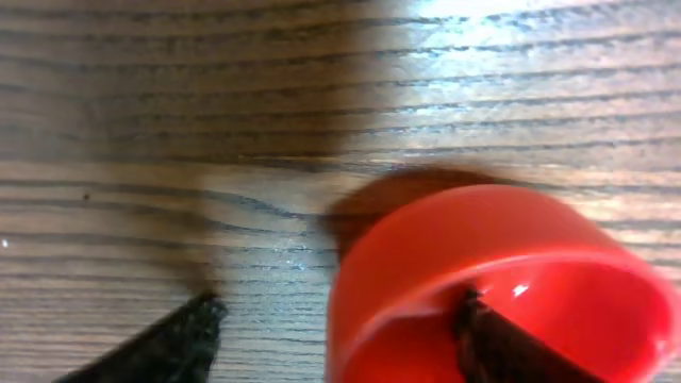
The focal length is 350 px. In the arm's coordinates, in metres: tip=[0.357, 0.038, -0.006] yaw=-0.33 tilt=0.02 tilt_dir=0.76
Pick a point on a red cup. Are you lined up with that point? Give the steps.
Red cup: pixel (491, 237)
Going straight down, the gripper lands at: (338, 314)
Gap right in the image ≈ 0.029 m
Gap up in the image ≈ 0.036 m
Image right, in the arm's axes = (cos(yaw), sin(yaw)) = (cos(-0.33), sin(-0.33)) = (0.946, -0.324)
Image up, in the arm's axes = (-sin(yaw), cos(yaw)) = (0.324, 0.946)
Move = gap right × image right + gap up × image up = 0.029 × (0.946, -0.324) + 0.036 × (0.324, 0.946) = (0.039, 0.025) m
New position = tip + move = (0.357, 0.038) + (0.039, 0.025) = (0.396, 0.063) m
Length of the move = √(0.039² + 0.025²) = 0.046 m
Lined up (within 0.02 m)? 0.046 ≥ 0.02, so no
